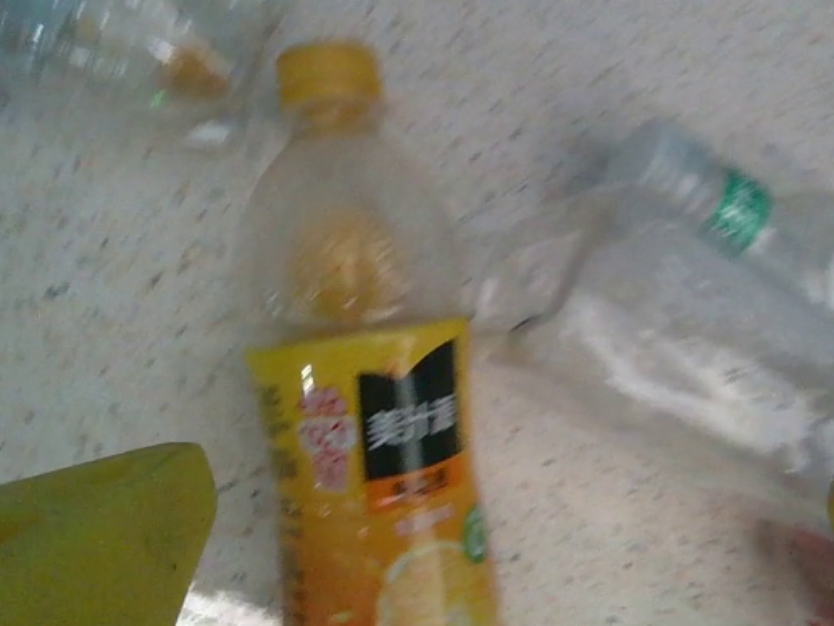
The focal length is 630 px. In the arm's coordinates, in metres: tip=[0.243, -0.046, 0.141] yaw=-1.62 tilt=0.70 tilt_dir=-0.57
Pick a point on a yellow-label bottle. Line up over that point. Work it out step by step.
Yellow-label bottle: pixel (358, 394)
Spot straight below the gripper: (415, 414)
Gap right in the image ~ -0.014 m
Gap up in the image ~ 0.005 m
Image right, in the arm's axes = (cos(yaw), sin(yaw)) = (cos(-1.62), sin(-1.62)) = (-0.049, -0.999)
Image up, in the arm's axes = (-sin(yaw), cos(yaw)) = (0.999, -0.049)
Move = gap right * image right + gap up * image up = -0.014 * (-0.049, -0.999) + 0.005 * (0.999, -0.049) = (0.006, 0.014) m
Goal = tip + move = (0.243, -0.046) + (0.006, 0.014) = (0.249, -0.032) m
Distance to move = sqrt(0.006**2 + 0.014**2) = 0.015 m
Lined up before moving (within 0.02 m)? 0.015 < 0.02, so yes
